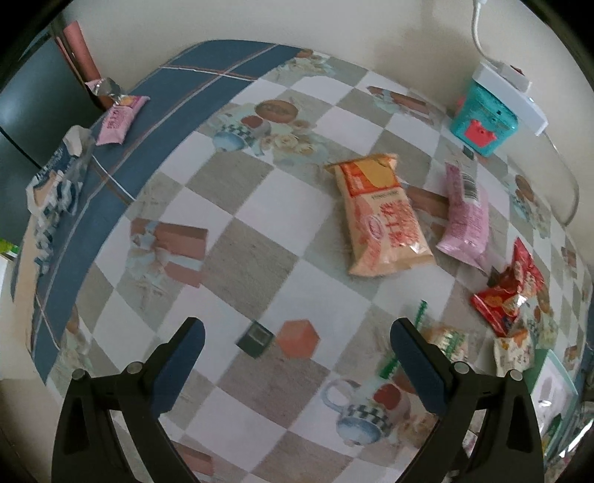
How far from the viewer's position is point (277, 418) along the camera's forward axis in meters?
0.14

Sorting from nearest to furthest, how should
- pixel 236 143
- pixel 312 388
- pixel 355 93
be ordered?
pixel 312 388, pixel 236 143, pixel 355 93

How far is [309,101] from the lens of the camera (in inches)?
8.98

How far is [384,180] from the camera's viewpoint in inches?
6.24

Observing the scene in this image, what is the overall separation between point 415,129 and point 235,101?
0.23 metres

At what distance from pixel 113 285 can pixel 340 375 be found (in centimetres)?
21.7

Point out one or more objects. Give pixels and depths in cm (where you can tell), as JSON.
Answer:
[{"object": "white power strip", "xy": [510, 95]}, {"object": "blue-white bag", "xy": [55, 178]}, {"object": "teal box", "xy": [482, 125]}, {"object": "orange pack", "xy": [382, 216], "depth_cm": 15.2}, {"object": "small pink pack", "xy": [120, 119]}]

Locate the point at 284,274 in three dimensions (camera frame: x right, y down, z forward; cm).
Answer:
(-0.8, 1.4, 17.2)

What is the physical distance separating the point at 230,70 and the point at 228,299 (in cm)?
33.4

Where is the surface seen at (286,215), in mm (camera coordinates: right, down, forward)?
(-8, -33, 186)

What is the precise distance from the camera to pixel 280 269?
173mm

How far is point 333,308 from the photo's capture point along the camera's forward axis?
0.17m

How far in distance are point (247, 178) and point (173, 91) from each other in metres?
0.24

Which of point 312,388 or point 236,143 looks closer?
point 312,388

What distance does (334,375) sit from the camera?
151mm

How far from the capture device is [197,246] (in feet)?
0.58

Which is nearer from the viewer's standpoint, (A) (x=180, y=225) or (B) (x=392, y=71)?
(A) (x=180, y=225)

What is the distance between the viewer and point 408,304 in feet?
0.55
